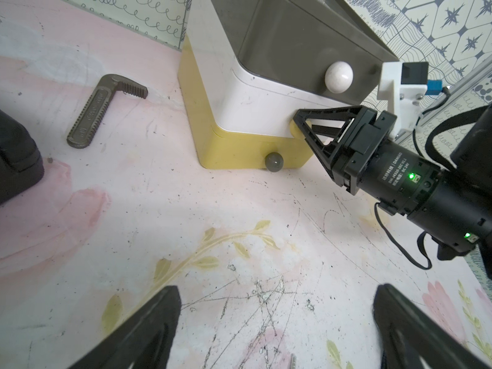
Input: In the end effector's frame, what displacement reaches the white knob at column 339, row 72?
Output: To get to the white knob at column 339, row 72: 2.5 inches right, 3.3 inches up and 6.7 inches forward.
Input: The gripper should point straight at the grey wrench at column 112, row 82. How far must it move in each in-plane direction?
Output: Needs 8.6 inches left and 2.8 inches up to point at the grey wrench at column 112, row 82.
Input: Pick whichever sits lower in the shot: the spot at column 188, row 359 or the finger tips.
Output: In the shot, the spot at column 188, row 359 appears lower than the finger tips.
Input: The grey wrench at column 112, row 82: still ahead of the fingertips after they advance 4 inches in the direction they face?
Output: yes
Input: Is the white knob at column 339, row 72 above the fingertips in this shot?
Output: Yes.
